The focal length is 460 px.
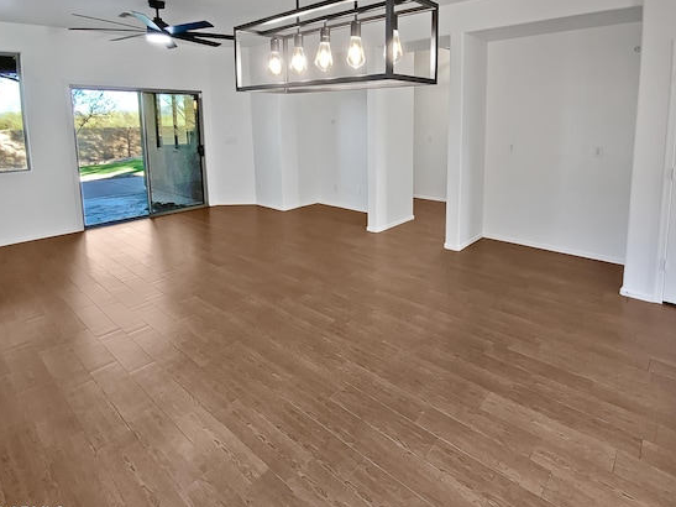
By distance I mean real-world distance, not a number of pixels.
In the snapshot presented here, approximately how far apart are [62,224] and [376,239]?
438 centimetres

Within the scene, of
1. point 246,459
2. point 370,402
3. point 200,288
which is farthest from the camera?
point 200,288

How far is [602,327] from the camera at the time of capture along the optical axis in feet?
11.4

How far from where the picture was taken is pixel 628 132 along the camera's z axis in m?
4.59

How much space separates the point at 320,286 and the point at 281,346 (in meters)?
1.23

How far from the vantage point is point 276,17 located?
2.46 metres

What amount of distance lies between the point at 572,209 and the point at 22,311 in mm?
5568

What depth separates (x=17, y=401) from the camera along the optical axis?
9.23 feet

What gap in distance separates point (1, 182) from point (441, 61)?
6699mm

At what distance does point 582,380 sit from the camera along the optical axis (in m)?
2.81

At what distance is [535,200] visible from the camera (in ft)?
17.9

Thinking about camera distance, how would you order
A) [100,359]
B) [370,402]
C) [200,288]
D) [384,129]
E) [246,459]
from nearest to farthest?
[246,459] → [370,402] → [100,359] → [200,288] → [384,129]

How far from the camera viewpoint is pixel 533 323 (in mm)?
3586

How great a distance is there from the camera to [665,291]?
3.83 meters

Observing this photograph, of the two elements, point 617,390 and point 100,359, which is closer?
point 617,390

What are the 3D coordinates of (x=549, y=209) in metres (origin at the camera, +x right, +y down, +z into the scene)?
(2.52, -0.52, 5.37)

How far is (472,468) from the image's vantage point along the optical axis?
216 cm

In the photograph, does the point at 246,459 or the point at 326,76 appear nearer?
the point at 246,459

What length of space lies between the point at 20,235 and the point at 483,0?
633cm

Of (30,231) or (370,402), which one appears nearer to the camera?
(370,402)

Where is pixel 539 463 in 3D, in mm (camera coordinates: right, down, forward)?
(955, 991, 2164)

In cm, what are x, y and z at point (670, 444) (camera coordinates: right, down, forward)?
(166, 95, 224)

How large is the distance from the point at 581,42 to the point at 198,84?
578cm
